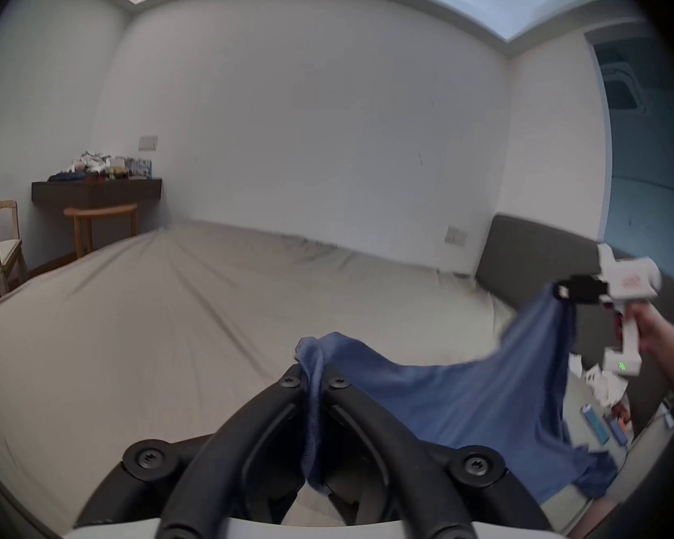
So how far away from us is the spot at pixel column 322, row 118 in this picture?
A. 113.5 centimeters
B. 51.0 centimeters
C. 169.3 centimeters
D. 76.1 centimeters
A.
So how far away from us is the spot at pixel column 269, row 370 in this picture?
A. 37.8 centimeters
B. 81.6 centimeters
A.
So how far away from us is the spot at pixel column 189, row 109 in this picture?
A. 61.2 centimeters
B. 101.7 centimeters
B.
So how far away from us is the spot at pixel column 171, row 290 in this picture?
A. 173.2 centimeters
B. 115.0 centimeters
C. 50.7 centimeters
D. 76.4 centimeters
C.
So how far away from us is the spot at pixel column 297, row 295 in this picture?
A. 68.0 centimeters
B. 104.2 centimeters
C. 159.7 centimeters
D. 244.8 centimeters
A.
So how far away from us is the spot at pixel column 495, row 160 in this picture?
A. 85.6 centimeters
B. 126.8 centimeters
B.
